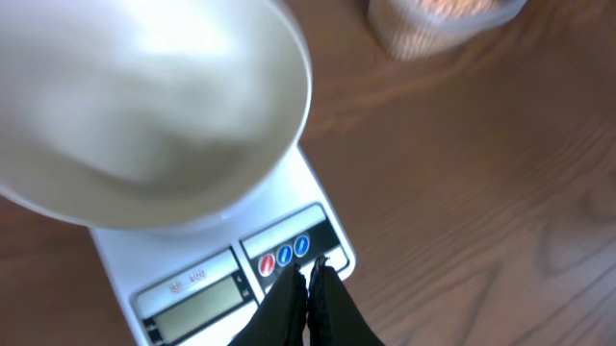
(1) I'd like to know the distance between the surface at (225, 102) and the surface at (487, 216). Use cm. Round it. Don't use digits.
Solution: Twenty-six centimetres
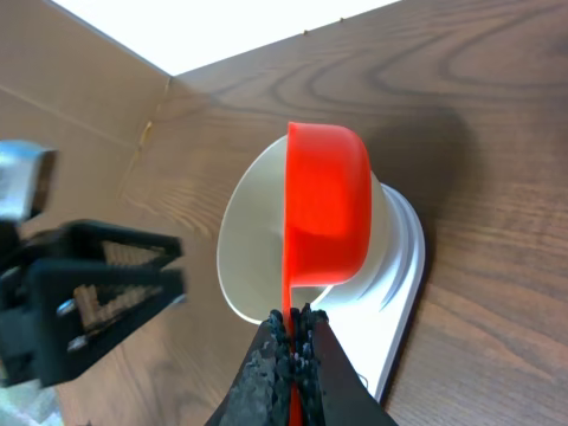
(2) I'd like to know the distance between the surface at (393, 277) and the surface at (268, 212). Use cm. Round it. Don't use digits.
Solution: Fourteen centimetres
